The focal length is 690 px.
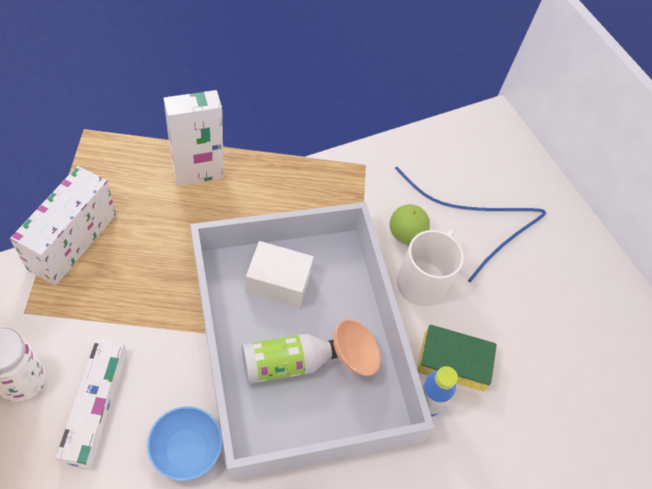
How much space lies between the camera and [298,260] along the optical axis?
44.75 inches

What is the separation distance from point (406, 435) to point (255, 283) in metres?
0.336

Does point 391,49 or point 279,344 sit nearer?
point 279,344

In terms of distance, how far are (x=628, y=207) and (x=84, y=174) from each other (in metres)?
0.945

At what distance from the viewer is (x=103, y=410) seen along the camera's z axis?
1007 millimetres

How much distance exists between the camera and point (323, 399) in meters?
1.081

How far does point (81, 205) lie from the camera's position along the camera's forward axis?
3.608ft

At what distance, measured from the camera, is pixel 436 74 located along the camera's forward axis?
8.795 ft

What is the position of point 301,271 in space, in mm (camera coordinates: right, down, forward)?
(-40, 43, 1126)

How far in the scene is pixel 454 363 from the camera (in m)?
1.102

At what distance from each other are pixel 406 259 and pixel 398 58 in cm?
174.2

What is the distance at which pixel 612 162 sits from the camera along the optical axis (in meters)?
1.249

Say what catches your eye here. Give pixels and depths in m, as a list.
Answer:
- bottle [440, 388]: 1.007 m
- bowl [184, 443]: 1.022 m

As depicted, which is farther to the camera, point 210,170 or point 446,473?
point 210,170

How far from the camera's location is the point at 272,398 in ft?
3.518

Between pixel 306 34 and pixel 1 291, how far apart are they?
6.194 feet

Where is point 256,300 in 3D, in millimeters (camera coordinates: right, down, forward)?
(-116, 93, 1156)

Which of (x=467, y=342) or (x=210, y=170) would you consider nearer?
(x=467, y=342)
